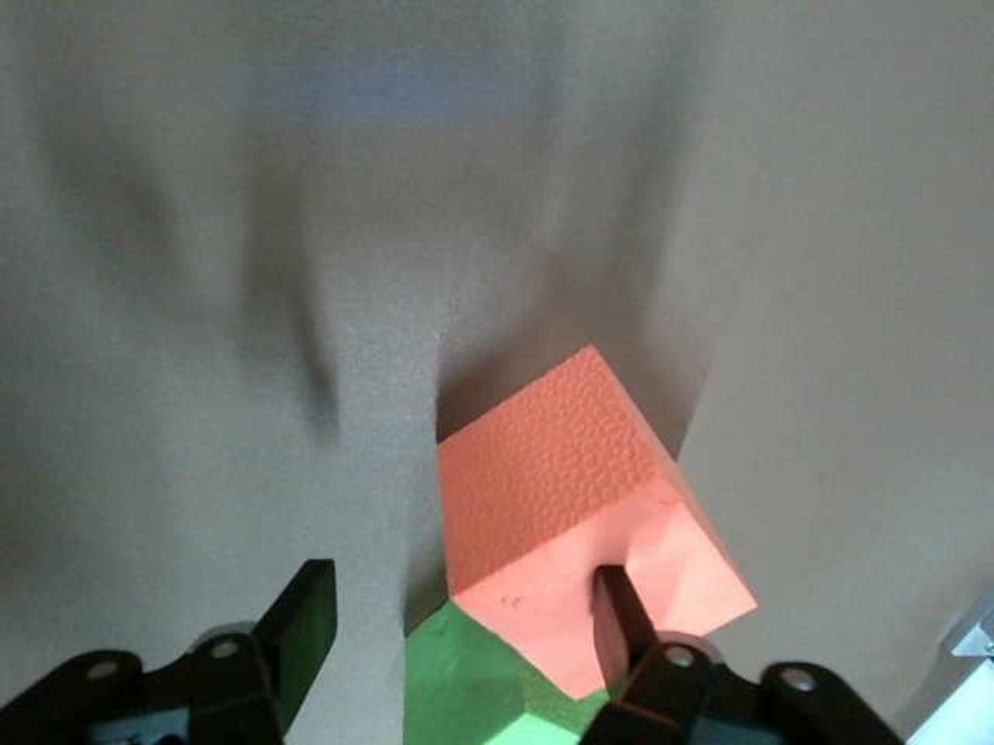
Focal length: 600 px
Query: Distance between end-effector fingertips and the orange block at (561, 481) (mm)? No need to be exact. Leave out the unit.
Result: 49
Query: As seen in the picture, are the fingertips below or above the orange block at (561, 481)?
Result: below
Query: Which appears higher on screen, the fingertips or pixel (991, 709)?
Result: the fingertips
